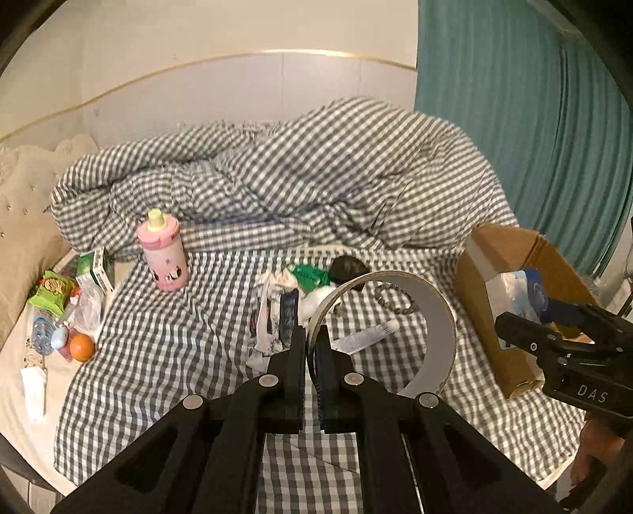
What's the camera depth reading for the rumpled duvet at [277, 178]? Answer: Along the camera's viewing axis, the rumpled duvet at [277, 178] is 44.2 cm out.
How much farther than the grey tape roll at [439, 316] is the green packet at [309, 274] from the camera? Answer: The difference in camera distance, the green packet at [309, 274] minus the grey tape roll at [439, 316], is 28.6 cm.
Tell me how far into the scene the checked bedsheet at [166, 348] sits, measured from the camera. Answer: The distance between the lens and the checked bedsheet at [166, 348] is 32.8 cm.
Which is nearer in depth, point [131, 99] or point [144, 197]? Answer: Of point [131, 99] and point [144, 197], the camera is closer to point [144, 197].
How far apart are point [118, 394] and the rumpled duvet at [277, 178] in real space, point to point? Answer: The estimated distance from the rumpled duvet at [277, 178] to point [118, 394] is 46.5 cm.
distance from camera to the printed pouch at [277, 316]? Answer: The printed pouch at [277, 316] lies at roughly 33.6 cm from the camera.
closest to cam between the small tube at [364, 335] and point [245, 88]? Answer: Looking at the small tube at [364, 335] and point [245, 88], what sits nearer the lens is the small tube at [364, 335].
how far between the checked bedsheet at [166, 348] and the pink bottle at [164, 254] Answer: The Euclidean distance from the checked bedsheet at [166, 348] to the pink bottle at [164, 254] measures 16.6 cm.
